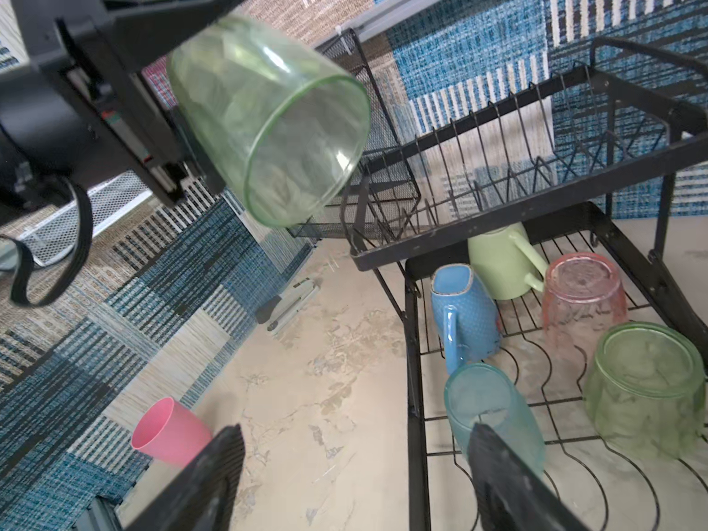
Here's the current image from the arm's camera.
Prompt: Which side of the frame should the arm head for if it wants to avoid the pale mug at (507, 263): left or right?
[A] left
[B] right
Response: [A]

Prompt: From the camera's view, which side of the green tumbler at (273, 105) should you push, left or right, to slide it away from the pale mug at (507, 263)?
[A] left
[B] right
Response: [B]

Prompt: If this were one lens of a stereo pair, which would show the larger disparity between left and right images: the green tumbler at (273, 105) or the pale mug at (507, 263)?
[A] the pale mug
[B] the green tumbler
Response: [B]

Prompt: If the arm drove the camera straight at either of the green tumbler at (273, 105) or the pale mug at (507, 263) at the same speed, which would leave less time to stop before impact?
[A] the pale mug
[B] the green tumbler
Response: [B]

